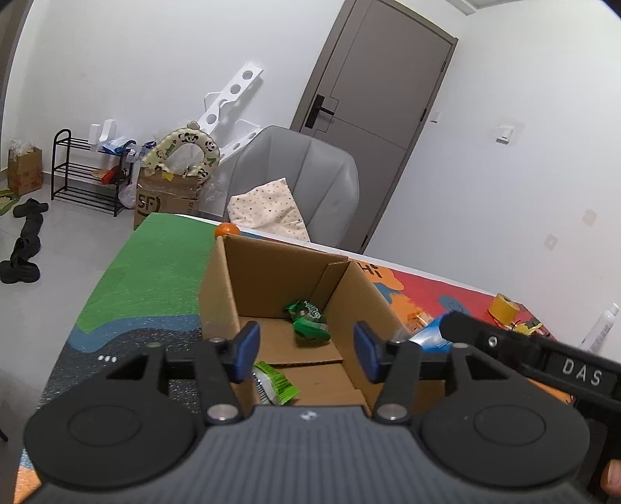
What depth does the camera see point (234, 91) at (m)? 1.50
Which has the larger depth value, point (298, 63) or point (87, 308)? point (298, 63)
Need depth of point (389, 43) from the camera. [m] 1.49
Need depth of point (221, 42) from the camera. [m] 1.36
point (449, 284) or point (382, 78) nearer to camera point (449, 284)
